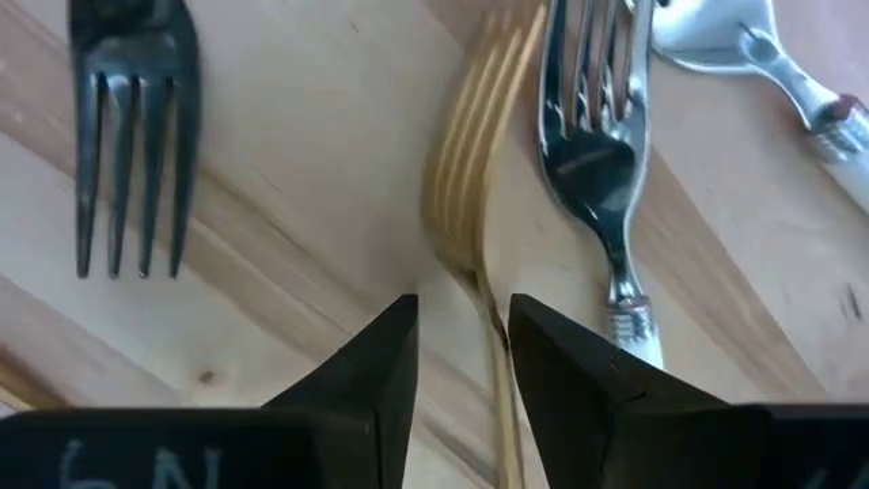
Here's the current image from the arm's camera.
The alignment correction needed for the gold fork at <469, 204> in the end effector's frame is 0 cm to the left and 3 cm up.
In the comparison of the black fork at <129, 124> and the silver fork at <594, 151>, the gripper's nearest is the silver fork.
